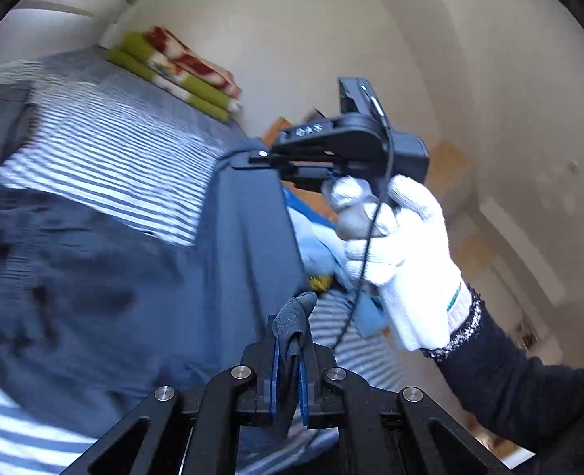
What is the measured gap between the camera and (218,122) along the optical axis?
4.204 ft

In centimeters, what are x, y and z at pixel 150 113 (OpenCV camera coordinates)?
(-46.6, -42.7, 66.6)

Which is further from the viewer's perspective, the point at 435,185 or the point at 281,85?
the point at 435,185

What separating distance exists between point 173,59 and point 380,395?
149.4cm

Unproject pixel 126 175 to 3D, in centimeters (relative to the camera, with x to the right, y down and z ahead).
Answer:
(-29.2, -11.6, 36.5)

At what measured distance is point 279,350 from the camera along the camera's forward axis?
0.301 feet

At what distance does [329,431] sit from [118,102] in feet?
3.00

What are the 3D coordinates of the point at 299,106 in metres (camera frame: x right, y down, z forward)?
(0.066, -1.088, 1.865)

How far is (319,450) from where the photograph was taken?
21.8cm

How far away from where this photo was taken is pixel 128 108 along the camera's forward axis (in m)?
0.54

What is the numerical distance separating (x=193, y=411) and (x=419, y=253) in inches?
7.34

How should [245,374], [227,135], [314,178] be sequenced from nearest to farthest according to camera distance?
1. [245,374]
2. [314,178]
3. [227,135]

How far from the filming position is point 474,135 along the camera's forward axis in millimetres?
2681

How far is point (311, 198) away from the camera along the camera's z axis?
111.7cm

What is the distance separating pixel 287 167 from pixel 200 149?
584 millimetres

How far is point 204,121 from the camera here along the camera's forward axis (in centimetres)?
108.7

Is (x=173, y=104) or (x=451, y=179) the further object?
(x=451, y=179)

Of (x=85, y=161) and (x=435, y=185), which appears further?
(x=435, y=185)

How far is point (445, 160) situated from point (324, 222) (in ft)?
9.02

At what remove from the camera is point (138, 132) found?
0.50 m

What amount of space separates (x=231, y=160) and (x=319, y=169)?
0.09 metres

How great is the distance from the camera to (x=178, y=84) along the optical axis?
106.5cm

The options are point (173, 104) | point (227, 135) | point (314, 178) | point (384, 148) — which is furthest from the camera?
point (227, 135)
